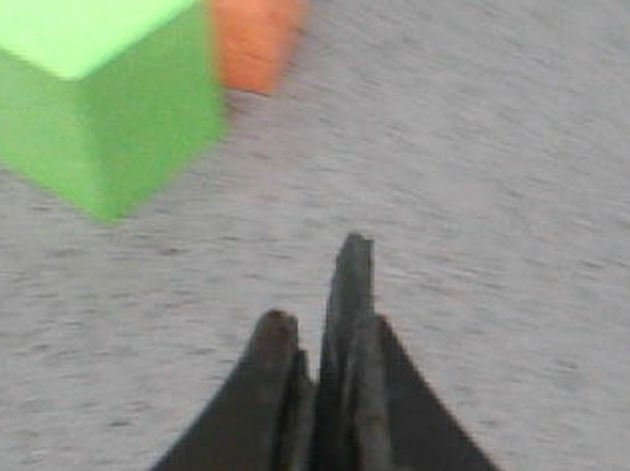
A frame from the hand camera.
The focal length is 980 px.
(1) What's the as-the-crow-flies distance from pixel (x=139, y=315) to pixel (x=383, y=188) in mm? No need to be exact. Don't use digits.
Solution: ninety-four millimetres
(2) Depth ordering question: pixel (x=520, y=363) in front of pixel (x=445, y=41) relative to the camera?
Solution: yes
(3) Work out how much farther pixel (x=383, y=188) lies from the camera than pixel (x=286, y=317) does. Give it in mm. No need to be exact. Don't use digits.
Solution: two hundred seventeen millimetres
(4) Please compute the straight-line distance between pixel (x=520, y=363) and pixel (x=343, y=168). Give it in mm. No need to be exact. Don't use digits.
Solution: ninety-seven millimetres
(5) What's the z-distance of pixel (x=343, y=168) from the camera in mm? No need to be exact. Don't use digits.
Solution: three hundred forty-seven millimetres
(6) distance camera pixel (x=27, y=27)
Give it in mm. No need to be exact. Don't use digits.
Solution: three hundred two millimetres
(7) What distance is pixel (x=139, y=315) from the camera at in mm? No need to be exact. Don't use digits.
Solution: three hundred two millimetres
